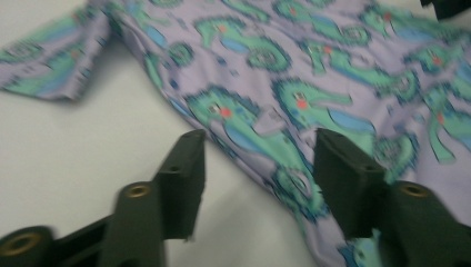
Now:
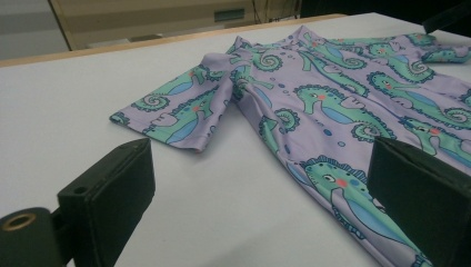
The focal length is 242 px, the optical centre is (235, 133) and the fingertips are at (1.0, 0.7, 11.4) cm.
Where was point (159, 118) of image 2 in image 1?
[27, 70]
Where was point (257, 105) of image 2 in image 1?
[138, 40]
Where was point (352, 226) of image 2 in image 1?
[228, 149]
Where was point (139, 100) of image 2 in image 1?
[1, 52]
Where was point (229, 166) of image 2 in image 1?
[108, 110]
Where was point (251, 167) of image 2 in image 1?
[133, 107]
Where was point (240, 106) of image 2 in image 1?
[127, 44]
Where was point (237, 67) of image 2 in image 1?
[127, 4]
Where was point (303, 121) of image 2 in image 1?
[198, 54]
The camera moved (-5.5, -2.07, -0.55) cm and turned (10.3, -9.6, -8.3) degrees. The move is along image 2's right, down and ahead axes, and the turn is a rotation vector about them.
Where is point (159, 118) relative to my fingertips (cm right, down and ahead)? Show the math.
Same point in image 1: (27, 70)
Lens distortion: small
Corrected for the turn = (27, 70) rotated by (-10.3, 9.6, 8.3) degrees = (101, 97)
Parallax in x = 101 − 159 = -58 px
Pixels from centre = 101 − 235 = -134 px
Depth = (focal length × move right − pixels from centre × move ahead) / parallax = (242 × (-5.5) − (-134) × (-0.55)) / (-58) = (-1331 − 73.7) / (-58) = -1404.7 / (-58) = 24.2 cm
Right of the camera = (x − centre x) × depth / focal length = (159 − 235) × 24.2 / 242 = -7.6 cm
Down from the camera = (y − centre y) × depth / focal length = (118 − 133) × 24.2 / 242 = -1.5 cm
From the fingertips = (right, down, depth) − fingertips = (-7.6, -1.5, 24.2) − (1.0, 0.7, 11.4) = (-8.6, -2.2, 12.8) cm
Would closing now pinch that exact spot? no
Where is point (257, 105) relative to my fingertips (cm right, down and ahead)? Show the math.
Same point in image 1: (138, 40)
Lens distortion: small
Corrected for the turn = (138, 40) rotated by (-10.3, 9.6, 8.3) degrees = (196, 81)
Parallax in x = 196 − 257 = -61 px
Pixels from centre = 196 − 235 = -39 px
Depth = (focal length × move right − pixels from centre × move ahead) / parallax = (242 × (-5.5) − (-39) × (-0.55)) / (-61) = (-1331 − 21.45) / (-61) = -1352.45 / (-61) = 22.2 cm
Right of the camera = (x − centre x) × depth / focal length = (257 − 235) × 22.2 / 242 = 2.0 cm
Down from the camera = (y − centre y) × depth / focal length = (105 − 133) × 22.2 / 242 = -2.6 cm
From the fingertips = (right, down, depth) − fingertips = (2.0, -2.6, 22.2) − (1.0, 0.7, 11.4) = (1.0, -3.3, 10.8) cm
Would closing now pinch that exact spot? no
